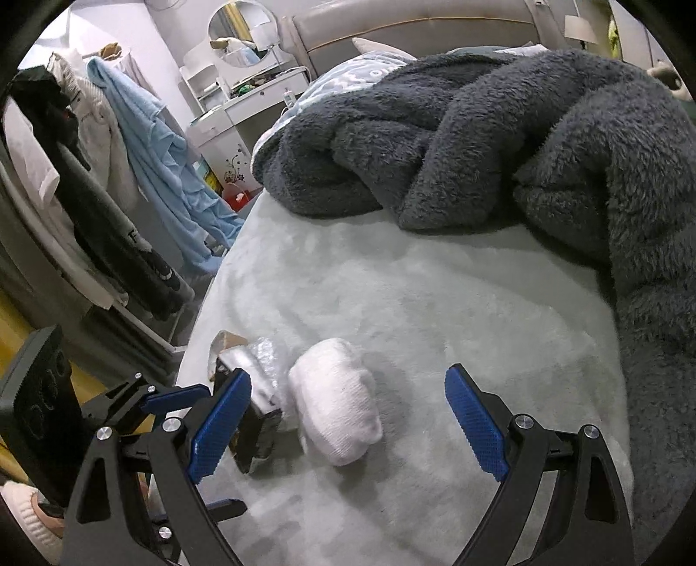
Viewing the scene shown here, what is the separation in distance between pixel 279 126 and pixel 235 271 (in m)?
0.229

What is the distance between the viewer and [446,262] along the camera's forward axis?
8.15 inches

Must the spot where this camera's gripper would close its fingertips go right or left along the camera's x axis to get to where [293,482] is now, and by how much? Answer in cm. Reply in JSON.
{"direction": "left", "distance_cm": 3.4}

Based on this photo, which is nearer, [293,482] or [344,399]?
[344,399]

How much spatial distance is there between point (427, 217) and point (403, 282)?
0.206 ft

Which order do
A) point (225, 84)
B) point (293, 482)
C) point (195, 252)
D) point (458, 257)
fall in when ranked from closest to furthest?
point (293, 482) < point (458, 257) < point (195, 252) < point (225, 84)

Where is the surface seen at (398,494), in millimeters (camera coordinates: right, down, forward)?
(28, 109, 113)

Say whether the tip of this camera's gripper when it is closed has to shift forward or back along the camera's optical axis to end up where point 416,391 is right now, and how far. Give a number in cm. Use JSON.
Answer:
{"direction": "forward", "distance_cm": 2.1}

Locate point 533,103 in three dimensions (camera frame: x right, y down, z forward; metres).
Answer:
(0.120, -0.121, 0.106)

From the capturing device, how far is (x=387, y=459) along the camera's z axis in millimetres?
129

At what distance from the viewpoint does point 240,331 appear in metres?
0.238

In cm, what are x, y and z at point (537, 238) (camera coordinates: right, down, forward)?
(16.7, -4.8, 18.7)

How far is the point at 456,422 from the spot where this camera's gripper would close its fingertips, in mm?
71

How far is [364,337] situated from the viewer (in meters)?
0.188

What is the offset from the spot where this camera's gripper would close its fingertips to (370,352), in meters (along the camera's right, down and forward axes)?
(0.015, 0.004, 0.049)

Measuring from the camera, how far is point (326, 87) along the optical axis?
26.02 inches

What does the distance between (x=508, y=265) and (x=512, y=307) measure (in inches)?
1.60

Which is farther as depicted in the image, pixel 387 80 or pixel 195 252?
pixel 195 252

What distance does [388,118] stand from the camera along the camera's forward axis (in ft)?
0.708

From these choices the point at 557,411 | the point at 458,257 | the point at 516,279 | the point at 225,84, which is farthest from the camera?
the point at 225,84

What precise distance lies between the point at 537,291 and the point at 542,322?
2.8 cm

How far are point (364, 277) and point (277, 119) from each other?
1.645m

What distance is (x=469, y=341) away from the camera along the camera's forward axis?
158mm

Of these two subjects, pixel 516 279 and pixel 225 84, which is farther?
pixel 225 84

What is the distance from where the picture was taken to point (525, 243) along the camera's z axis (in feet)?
0.620

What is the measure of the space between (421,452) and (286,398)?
80mm

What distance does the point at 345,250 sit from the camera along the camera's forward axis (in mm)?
259
